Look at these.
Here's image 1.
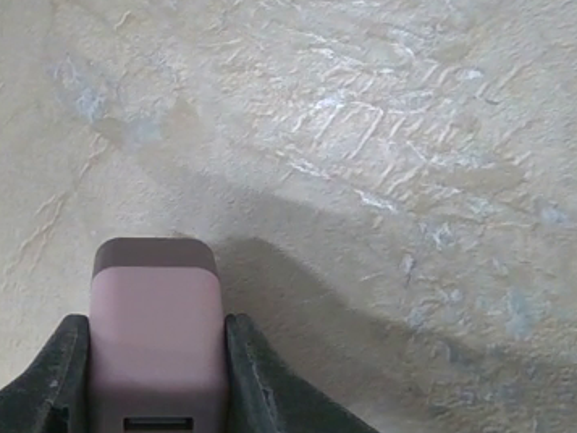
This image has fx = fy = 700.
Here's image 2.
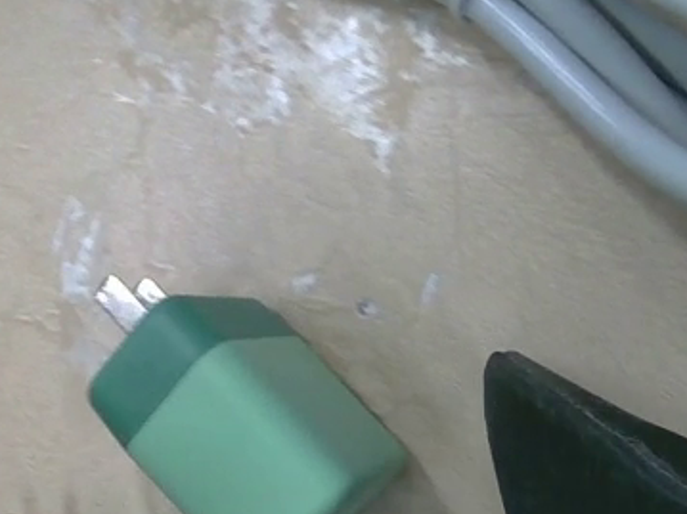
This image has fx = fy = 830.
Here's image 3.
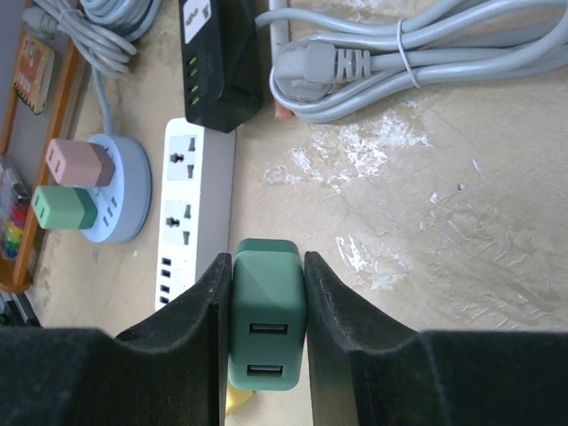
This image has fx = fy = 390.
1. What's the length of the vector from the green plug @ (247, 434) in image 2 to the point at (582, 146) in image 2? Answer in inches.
3.1in
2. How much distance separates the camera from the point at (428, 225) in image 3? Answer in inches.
8.2in
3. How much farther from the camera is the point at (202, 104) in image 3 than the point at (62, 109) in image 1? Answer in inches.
2.2in
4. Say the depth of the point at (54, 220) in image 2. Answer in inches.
7.6in
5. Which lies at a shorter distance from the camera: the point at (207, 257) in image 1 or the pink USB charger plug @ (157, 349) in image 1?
the pink USB charger plug @ (157, 349) in image 1
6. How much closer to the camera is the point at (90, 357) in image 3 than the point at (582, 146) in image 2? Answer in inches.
4.8in
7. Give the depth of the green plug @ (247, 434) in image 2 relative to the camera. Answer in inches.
5.0in
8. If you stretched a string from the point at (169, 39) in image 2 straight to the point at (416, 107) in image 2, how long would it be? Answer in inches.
2.4in
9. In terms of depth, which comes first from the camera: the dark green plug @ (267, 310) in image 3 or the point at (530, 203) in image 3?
the dark green plug @ (267, 310) in image 3
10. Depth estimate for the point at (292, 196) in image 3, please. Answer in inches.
10.4in
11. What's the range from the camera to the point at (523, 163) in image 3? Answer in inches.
7.2in
